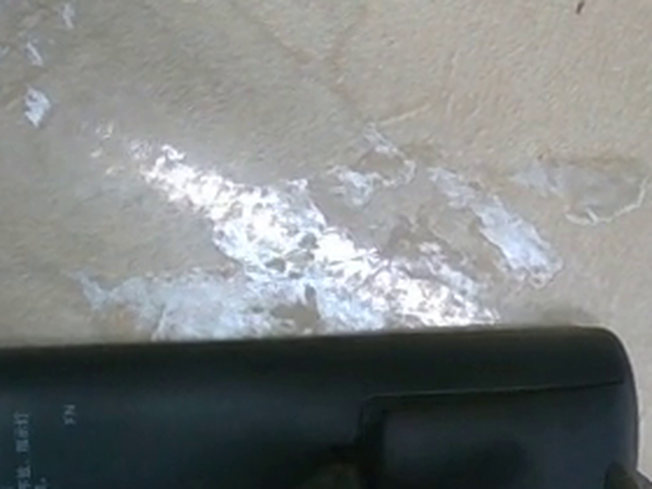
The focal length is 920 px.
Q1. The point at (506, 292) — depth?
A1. It's about 18.8 cm away.

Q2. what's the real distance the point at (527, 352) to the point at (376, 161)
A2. Roughly 4.7 cm in a straight line.

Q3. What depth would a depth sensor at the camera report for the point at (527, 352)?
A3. The depth is 17.3 cm.

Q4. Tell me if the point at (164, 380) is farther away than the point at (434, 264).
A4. nope

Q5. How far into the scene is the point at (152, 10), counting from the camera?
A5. Close to 17.1 cm.

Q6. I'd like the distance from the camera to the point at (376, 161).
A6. Close to 18.1 cm.

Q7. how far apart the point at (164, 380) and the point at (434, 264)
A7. About 5.8 cm apart.

